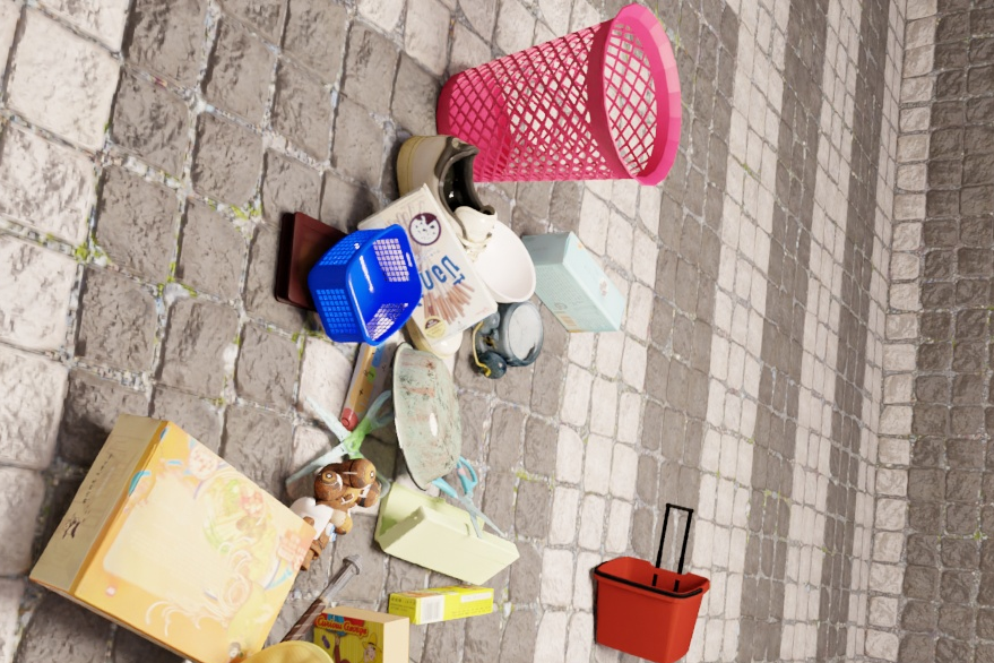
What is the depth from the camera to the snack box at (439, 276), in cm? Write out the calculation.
Edge pixels: (393, 201), (459, 335)
Real size parallel to the image plane ≈ 15.4 cm
Apparent size = √((459 − 393)² + (335 − 201)²) = 149 px
Focal length ≈ 1040 px
Distance = focal length × real size / apparent size = 1040 × 15.4 / 149 = 107.5 cm
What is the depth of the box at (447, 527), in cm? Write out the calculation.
Edge pixels: (378, 511), (515, 561)
Real size parallel to the image plane ≈ 16.1 cm
Apparent size = √((515 − 378)² + (561 − 511)²) = 146 px
Distance = focal length × real size / apparent size = 1040 × 16.1 / 146 = 114.7 cm
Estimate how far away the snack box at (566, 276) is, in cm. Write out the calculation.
Edge pixels: (536, 234), (606, 331)
Real size parallel to the image plane ≈ 15.6 cm
Apparent size = √((606 − 536)² + (331 − 234)²) = 120 px
Distance = focal length × real size / apparent size = 1040 × 15.6 / 120 = 135.2 cm
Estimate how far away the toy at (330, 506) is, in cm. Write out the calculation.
Edge pixels: (299, 567), (380, 486)
Real size parallel to the image plane ≈ 10.9 cm
Apparent size = √((380 − 299)² + (567 − 486)²) = 115 px
Distance = focal length × real size / apparent size = 1040 × 10.9 / 115 = 98.6 cm
